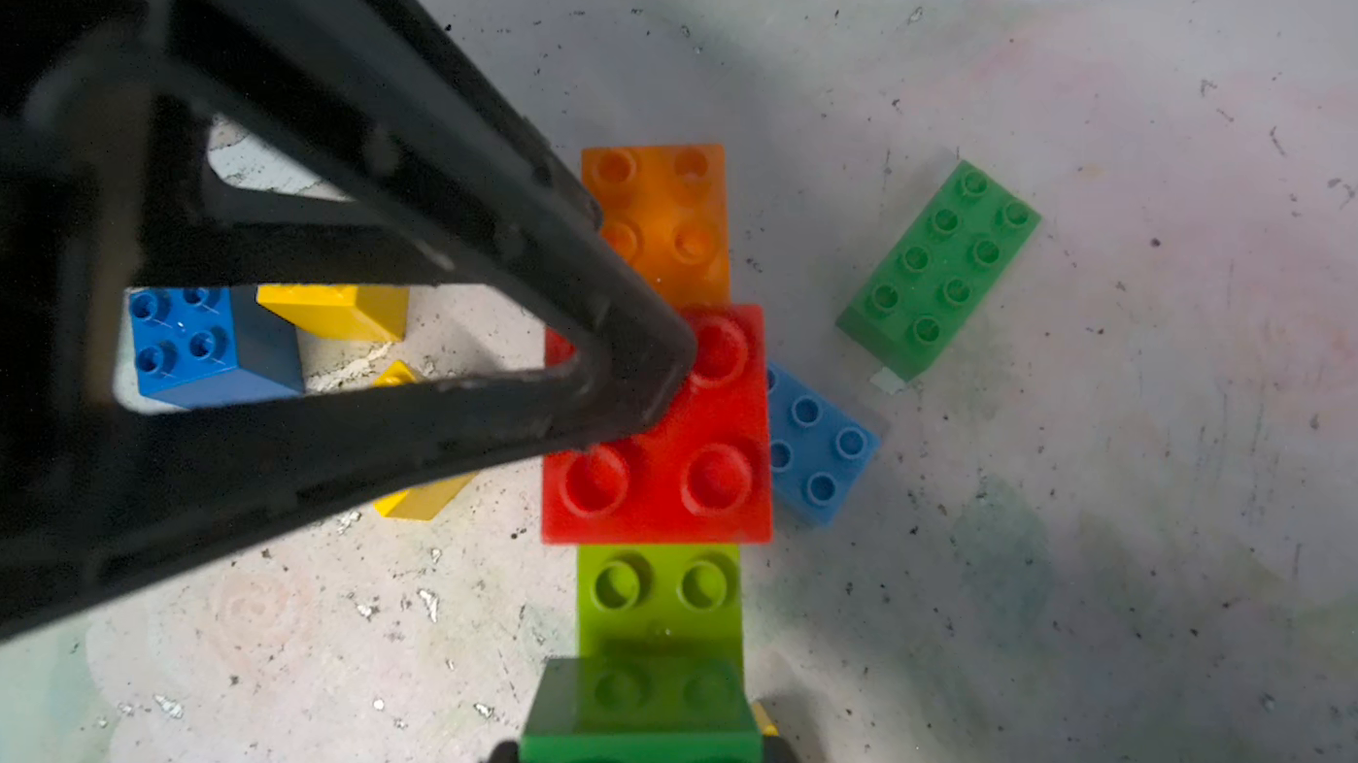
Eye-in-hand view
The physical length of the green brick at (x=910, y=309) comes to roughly seven centimetres.
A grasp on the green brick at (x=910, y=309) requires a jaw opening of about three centimetres.
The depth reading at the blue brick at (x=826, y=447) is twenty-one centimetres.
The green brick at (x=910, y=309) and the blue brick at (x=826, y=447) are five centimetres apart.
